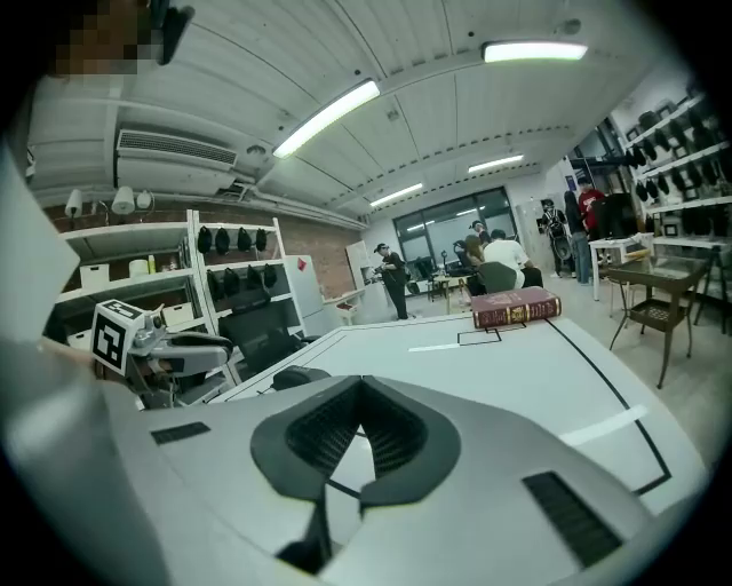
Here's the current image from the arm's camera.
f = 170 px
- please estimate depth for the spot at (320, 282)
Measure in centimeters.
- about 360.4 cm
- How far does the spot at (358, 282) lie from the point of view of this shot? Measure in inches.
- about 181.4 in
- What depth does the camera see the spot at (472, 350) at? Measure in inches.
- about 12.5 in
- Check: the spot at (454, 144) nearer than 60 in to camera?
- no
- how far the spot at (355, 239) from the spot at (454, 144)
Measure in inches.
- about 138.6 in
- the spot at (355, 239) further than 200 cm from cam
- yes
